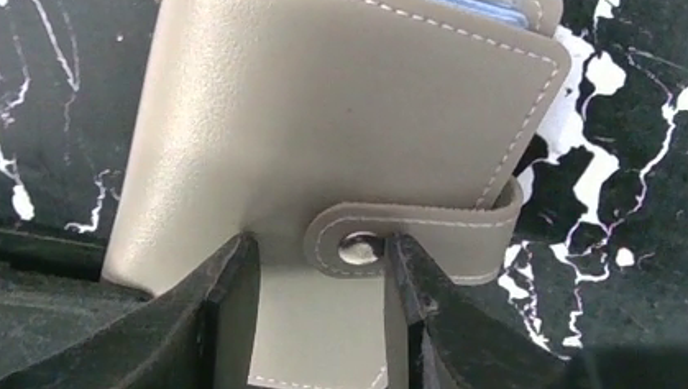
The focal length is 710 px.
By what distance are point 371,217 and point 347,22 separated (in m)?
0.04

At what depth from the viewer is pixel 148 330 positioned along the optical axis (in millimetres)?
94

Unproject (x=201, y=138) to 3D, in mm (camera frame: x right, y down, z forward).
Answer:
(-27, -10, 133)

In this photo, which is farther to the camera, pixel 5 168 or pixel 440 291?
pixel 5 168

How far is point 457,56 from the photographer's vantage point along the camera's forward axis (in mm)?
126

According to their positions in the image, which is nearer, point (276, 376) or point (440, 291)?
point (440, 291)

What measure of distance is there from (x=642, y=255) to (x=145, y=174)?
107 millimetres

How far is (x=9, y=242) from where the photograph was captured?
0.467 feet

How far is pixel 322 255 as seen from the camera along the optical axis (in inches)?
5.73

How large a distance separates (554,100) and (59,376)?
108 millimetres

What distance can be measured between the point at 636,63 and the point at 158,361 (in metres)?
0.10

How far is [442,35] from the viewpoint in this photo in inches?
4.86

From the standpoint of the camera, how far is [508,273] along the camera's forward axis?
17.2cm

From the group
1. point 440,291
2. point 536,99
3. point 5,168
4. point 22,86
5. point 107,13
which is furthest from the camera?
point 5,168

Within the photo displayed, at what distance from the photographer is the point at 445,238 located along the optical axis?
0.15 m

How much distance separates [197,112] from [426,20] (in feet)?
0.14

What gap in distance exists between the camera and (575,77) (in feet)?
0.46

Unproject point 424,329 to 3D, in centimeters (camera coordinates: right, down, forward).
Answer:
(1.0, 1.7, 9.3)

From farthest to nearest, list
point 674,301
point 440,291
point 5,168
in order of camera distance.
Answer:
point 5,168 → point 674,301 → point 440,291

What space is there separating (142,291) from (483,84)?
83 mm

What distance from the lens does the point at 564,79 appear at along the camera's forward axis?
13.0cm

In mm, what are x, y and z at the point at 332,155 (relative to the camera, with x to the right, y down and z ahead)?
(-2, -8, 136)

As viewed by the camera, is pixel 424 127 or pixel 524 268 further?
pixel 524 268
